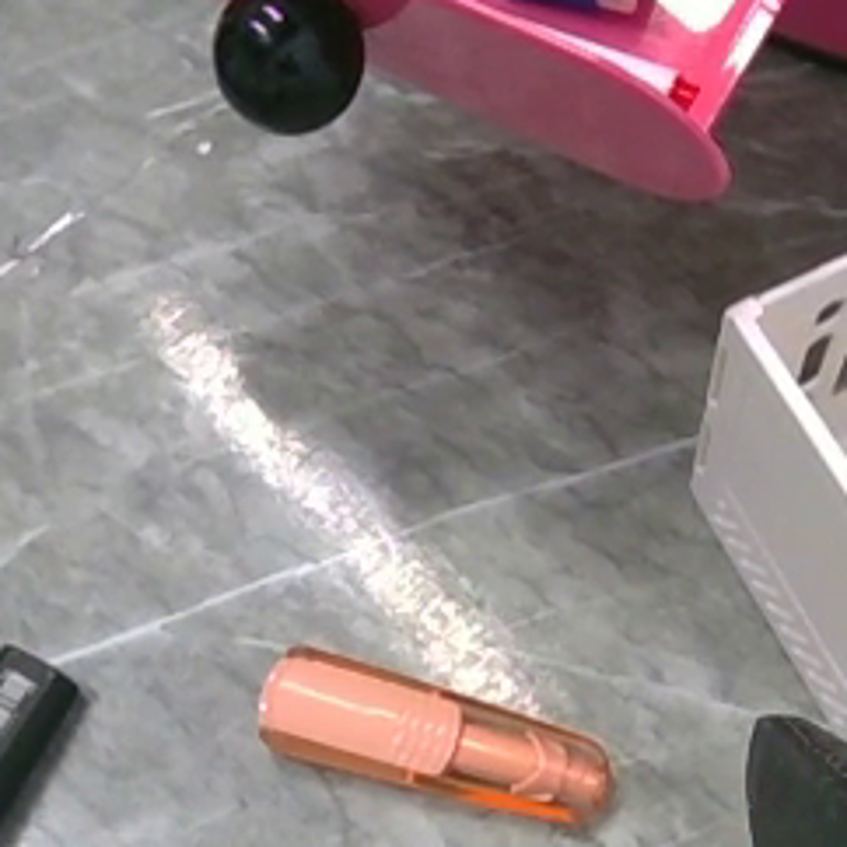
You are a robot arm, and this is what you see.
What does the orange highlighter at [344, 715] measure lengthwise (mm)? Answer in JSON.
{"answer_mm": 87}
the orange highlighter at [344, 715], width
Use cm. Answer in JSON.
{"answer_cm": 2.3}
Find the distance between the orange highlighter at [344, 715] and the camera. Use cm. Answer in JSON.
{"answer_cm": 33.0}
